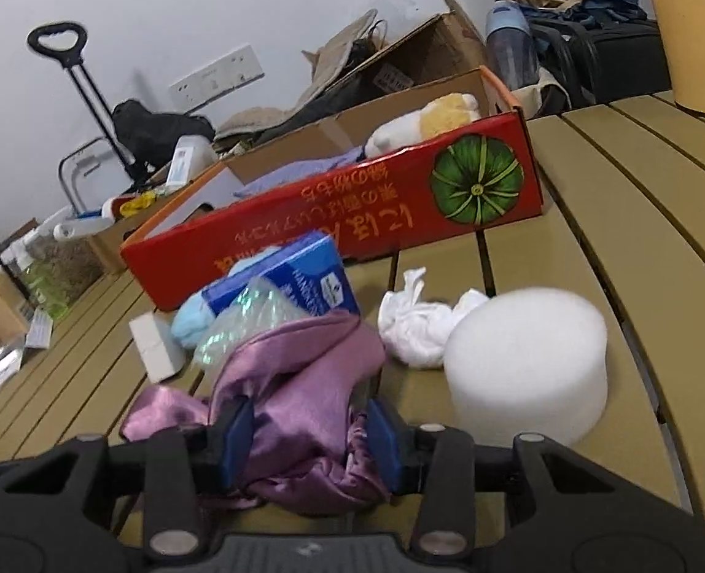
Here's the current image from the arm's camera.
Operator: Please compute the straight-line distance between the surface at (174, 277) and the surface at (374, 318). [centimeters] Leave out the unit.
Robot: 18.4
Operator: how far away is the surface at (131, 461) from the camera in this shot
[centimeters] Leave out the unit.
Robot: 8.1
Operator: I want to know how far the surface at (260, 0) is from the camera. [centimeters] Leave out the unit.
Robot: 89.6
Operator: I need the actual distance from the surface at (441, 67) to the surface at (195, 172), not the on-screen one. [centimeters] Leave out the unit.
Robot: 36.8
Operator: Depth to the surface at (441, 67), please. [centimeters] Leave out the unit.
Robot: 58.8
